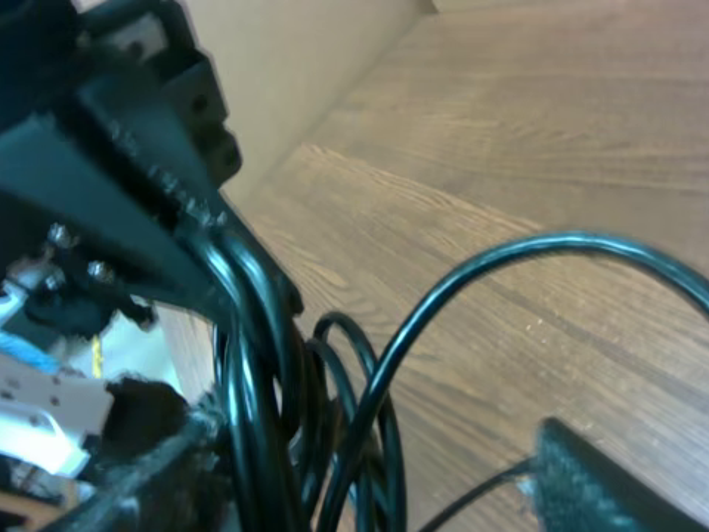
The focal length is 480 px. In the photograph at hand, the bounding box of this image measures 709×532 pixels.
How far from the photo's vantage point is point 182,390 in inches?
26.92

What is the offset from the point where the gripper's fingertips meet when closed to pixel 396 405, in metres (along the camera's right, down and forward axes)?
(0.032, 0.094, 0.346)

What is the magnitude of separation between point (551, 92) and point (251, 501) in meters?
0.61

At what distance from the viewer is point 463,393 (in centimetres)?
40.3

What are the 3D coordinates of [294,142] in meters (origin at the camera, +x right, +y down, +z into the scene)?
(-0.121, -0.254, 0.997)

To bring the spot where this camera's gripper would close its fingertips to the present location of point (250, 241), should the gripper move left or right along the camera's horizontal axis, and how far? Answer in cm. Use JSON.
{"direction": "left", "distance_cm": 3.3}

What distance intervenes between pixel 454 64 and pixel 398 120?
13.4 cm

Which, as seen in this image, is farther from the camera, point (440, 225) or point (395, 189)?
point (395, 189)

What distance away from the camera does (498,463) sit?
349mm

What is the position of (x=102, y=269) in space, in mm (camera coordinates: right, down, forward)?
(-76, 1, 152)

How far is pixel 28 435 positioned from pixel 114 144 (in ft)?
1.10

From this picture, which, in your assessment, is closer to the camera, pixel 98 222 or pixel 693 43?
pixel 98 222

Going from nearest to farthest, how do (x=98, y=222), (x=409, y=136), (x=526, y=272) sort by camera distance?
(x=98, y=222) < (x=526, y=272) < (x=409, y=136)

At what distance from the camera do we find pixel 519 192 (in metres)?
0.51

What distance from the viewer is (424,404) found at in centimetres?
42.2

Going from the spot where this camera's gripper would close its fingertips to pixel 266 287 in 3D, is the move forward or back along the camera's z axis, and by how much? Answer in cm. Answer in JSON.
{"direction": "forward", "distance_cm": 1.8}

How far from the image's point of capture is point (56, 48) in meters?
0.13

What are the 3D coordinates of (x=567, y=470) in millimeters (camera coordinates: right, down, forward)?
(34, 33, 75)

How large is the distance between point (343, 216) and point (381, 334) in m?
0.25

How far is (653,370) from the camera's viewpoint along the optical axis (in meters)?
0.32

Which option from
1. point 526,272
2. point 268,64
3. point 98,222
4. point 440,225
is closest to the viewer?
point 98,222

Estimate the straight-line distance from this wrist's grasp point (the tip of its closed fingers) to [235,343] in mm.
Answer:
38

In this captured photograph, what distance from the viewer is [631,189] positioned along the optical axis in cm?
41.7

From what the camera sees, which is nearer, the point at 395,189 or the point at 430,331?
the point at 430,331

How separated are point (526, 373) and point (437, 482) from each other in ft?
0.36

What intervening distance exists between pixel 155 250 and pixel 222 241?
0.65 inches

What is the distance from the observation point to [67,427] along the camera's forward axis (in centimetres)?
37.2
